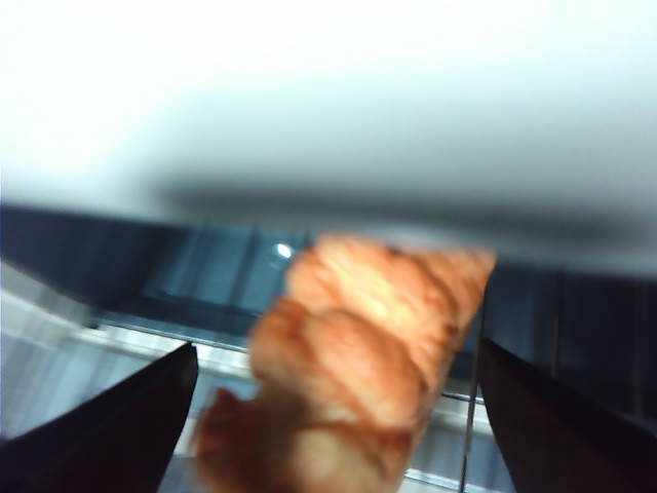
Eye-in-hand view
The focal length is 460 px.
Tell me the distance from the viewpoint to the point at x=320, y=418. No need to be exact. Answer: 117 mm
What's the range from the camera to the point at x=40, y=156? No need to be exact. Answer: 115 mm
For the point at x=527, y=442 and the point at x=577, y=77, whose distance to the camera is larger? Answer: The point at x=527, y=442
